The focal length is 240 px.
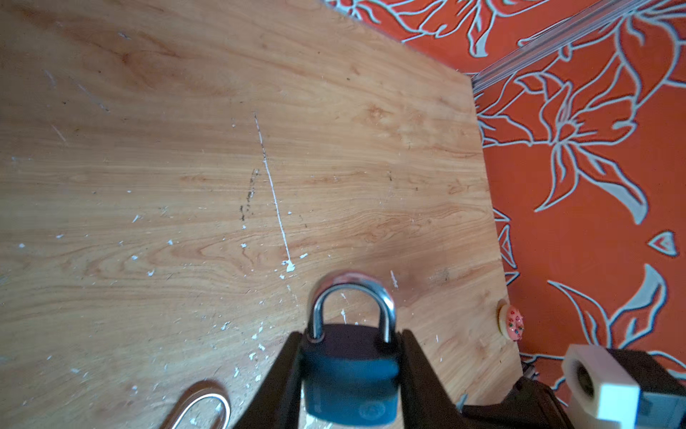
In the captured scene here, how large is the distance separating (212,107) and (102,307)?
19.5 centimetres

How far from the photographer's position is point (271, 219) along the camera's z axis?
282mm

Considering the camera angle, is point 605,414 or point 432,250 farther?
point 432,250

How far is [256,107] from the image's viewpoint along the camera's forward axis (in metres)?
0.290

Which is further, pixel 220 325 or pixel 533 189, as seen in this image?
pixel 533 189

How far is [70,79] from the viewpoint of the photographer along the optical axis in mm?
201

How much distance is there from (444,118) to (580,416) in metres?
0.483

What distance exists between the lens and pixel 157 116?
0.762 ft

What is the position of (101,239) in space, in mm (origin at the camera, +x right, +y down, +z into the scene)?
(-205, 26, 199)

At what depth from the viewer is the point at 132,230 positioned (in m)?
0.211

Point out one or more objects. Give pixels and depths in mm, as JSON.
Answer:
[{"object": "blue padlock", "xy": [350, 374], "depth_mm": 84}]

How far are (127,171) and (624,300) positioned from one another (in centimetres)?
83.5

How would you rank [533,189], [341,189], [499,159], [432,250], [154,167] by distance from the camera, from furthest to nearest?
1. [499,159]
2. [533,189]
3. [432,250]
4. [341,189]
5. [154,167]

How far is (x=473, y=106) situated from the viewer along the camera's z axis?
62.6 cm

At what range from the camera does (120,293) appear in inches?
7.90

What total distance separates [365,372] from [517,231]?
707mm

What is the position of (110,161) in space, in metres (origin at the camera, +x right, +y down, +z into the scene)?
(-0.207, -0.036, 0.208)

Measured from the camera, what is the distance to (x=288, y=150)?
1.007ft
